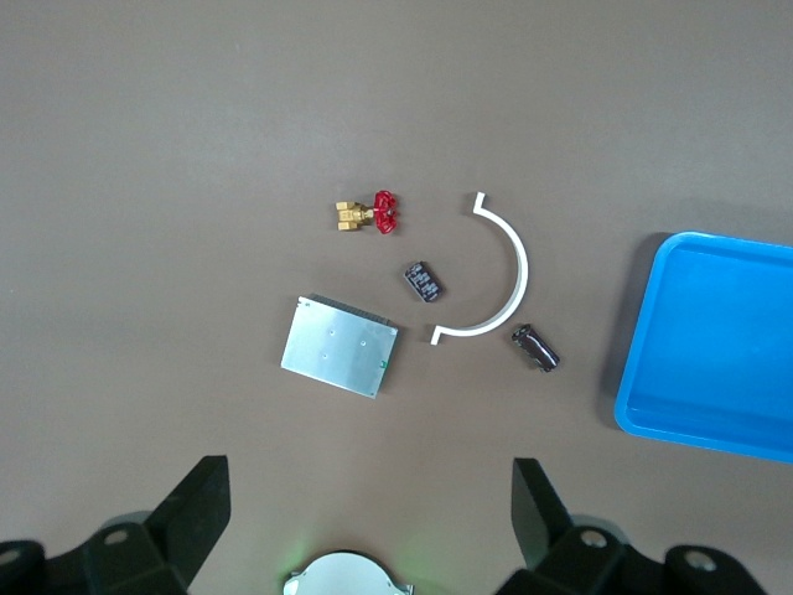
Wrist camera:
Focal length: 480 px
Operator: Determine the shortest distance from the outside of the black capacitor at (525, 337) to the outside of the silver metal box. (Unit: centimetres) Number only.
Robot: 14.5
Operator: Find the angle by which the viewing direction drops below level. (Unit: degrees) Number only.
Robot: 79
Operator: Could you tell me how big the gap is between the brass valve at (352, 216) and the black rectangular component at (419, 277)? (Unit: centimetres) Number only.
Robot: 7.5
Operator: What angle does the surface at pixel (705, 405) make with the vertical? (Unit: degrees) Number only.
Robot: 89
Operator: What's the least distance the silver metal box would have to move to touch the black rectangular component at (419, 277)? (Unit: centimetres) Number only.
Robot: 5.0
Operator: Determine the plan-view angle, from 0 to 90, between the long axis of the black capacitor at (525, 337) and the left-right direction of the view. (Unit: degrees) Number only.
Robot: 44
